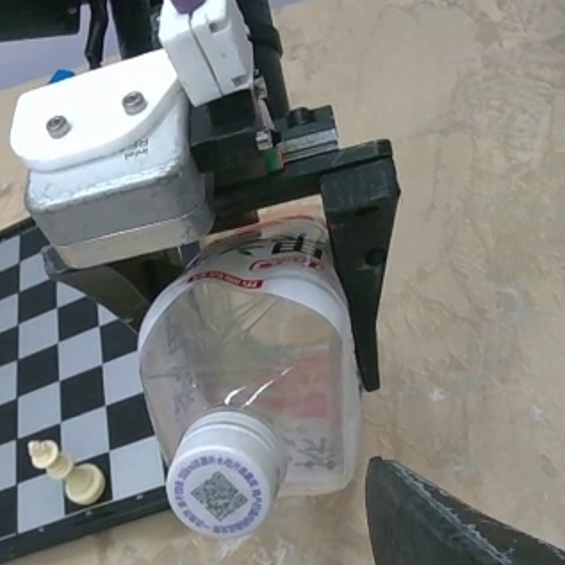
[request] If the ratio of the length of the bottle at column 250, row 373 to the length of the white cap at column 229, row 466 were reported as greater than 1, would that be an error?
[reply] no
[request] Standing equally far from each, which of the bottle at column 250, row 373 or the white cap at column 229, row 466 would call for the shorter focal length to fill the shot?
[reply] the bottle
